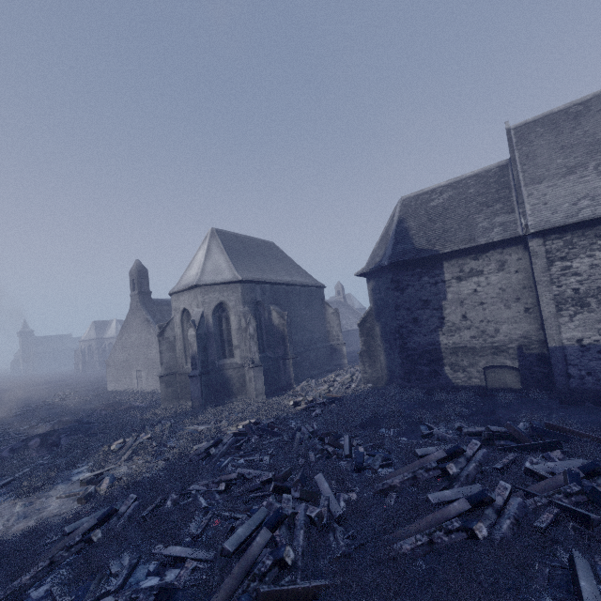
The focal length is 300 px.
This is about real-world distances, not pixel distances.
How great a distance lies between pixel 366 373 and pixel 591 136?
15639 millimetres

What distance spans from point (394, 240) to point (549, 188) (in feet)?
22.7

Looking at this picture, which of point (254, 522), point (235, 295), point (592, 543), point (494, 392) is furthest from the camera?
point (235, 295)

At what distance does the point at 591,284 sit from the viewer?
37.1 feet

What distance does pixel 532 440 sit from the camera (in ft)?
26.7

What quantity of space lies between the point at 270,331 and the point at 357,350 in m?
25.3

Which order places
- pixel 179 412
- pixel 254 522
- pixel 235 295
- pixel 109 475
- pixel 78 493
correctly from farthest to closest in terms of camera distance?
pixel 235 295
pixel 179 412
pixel 109 475
pixel 78 493
pixel 254 522

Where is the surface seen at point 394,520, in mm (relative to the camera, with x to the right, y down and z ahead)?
(1786, 4168, 5688)

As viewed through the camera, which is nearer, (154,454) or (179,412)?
(154,454)

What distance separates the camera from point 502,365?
1390 centimetres

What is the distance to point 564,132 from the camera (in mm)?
13797

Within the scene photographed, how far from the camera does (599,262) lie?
36.7ft

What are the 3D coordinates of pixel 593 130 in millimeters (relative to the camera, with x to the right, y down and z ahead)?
(12733, -7396, 13039)

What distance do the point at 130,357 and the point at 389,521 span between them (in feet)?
103

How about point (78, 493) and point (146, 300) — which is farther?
point (146, 300)

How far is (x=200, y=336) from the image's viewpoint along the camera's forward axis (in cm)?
1778

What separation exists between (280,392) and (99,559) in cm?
1441

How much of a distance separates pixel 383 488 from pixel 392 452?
2137 millimetres

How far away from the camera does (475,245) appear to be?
13.6 metres

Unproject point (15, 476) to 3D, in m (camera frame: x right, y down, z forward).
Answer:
(-9.70, 5.99, 10.23)

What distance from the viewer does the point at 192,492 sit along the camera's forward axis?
26.5 feet

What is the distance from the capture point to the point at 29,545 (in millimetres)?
6496

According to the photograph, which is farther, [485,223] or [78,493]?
[485,223]
